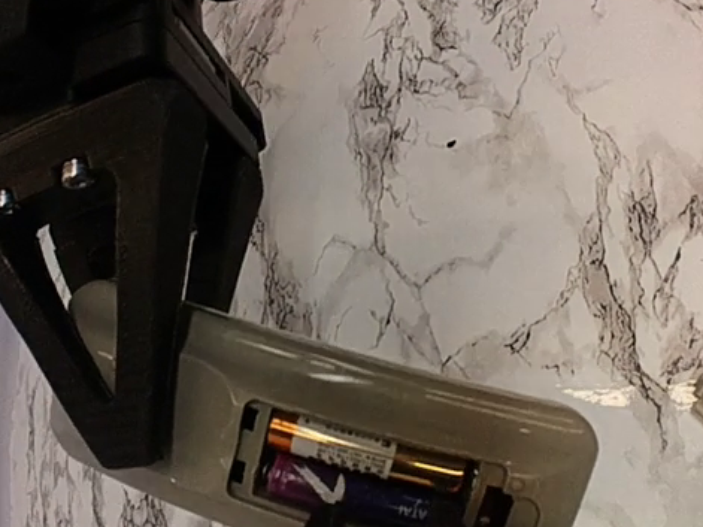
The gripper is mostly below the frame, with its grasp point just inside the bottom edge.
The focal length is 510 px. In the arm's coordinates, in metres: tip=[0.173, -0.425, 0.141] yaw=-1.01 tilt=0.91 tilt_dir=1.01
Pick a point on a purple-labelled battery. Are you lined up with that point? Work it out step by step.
Purple-labelled battery: pixel (302, 482)
Spot straight below the gripper: (388, 524)
Offset right in the image: about -0.016 m
Offset up in the image: about 0.009 m
Image right, in the arm's axes = (cos(yaw), sin(yaw)) = (cos(-1.01), sin(-1.01)) = (0.532, -0.847)
Image up, in the arm's axes = (-sin(yaw), cos(yaw)) = (0.847, 0.532)
Move = offset right * image right + offset up * image up = -0.016 * (0.532, -0.847) + 0.009 * (0.847, 0.532) = (-0.001, 0.018) m
Goal = tip + move = (0.173, -0.425) + (-0.001, 0.018) = (0.172, -0.407) m
Length of the move = sqrt((-0.001)^2 + 0.018^2) = 0.018 m
Lined up (within 0.02 m)? 0.018 < 0.02, so yes
